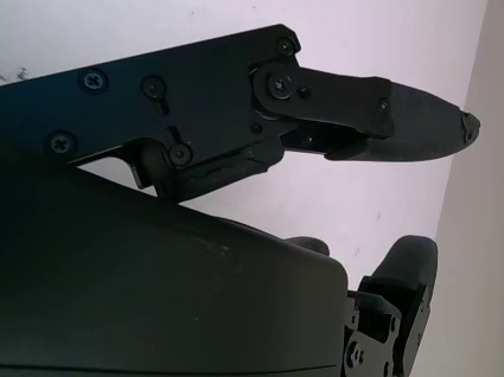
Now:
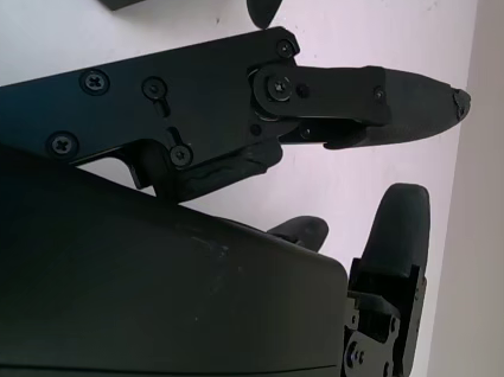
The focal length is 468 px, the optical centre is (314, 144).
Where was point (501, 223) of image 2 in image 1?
[501, 194]
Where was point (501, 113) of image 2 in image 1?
out of view
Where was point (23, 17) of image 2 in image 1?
out of view
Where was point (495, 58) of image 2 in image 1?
out of view
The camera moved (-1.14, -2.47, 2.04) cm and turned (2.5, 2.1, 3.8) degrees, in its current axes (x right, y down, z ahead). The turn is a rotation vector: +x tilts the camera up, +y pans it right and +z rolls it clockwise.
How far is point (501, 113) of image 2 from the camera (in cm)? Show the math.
In image 1: out of view, so can't triangulate
Depth ~ 63.0 cm
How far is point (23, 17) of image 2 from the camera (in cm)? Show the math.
In image 1: out of view, so can't triangulate
Depth ~ 17.8 cm
